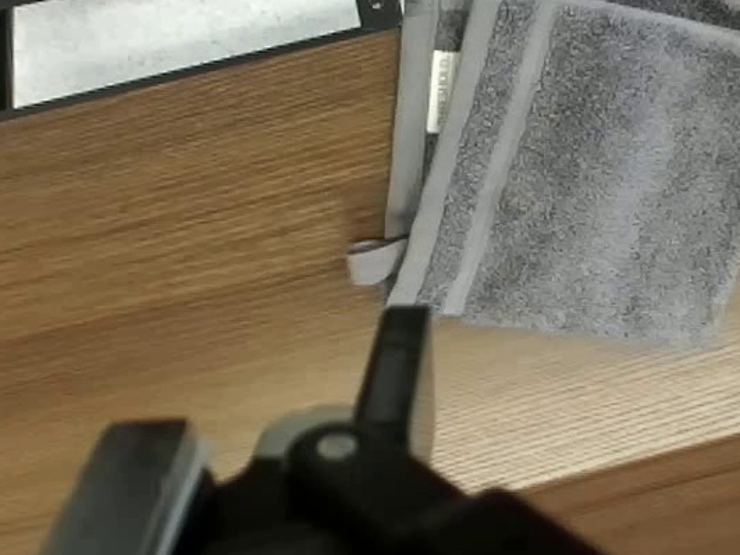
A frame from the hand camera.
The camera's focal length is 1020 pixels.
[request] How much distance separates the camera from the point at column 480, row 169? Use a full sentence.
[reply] The point at column 480, row 169 is at a depth of 451 mm.
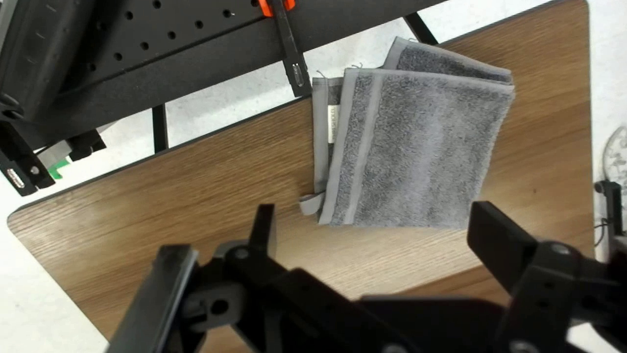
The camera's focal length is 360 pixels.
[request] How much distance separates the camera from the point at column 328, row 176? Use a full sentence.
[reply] The point at column 328, row 176 is at a depth of 349 mm.
